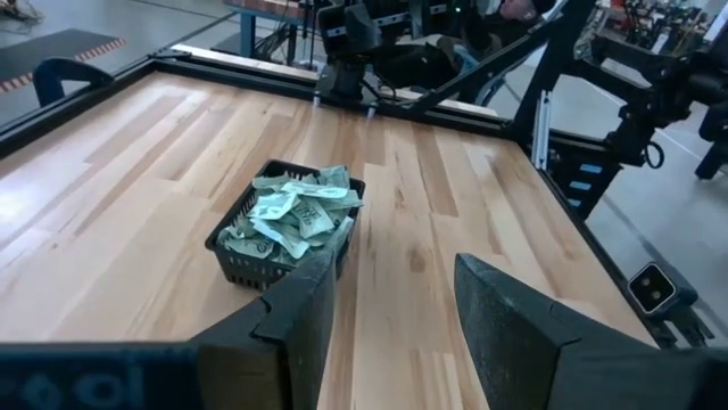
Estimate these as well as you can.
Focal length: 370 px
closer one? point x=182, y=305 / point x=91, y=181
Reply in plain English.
Point x=182, y=305, by the look of it.
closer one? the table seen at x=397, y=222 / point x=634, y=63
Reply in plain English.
The table seen at x=397, y=222, by the look of it.
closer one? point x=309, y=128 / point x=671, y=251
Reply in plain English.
Point x=309, y=128, by the look of it.
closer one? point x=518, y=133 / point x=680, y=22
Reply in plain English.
Point x=518, y=133, by the look of it.
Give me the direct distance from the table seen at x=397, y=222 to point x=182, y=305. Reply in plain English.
approx 0.254 metres
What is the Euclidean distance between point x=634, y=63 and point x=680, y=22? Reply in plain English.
Estimated: 4.125 metres.
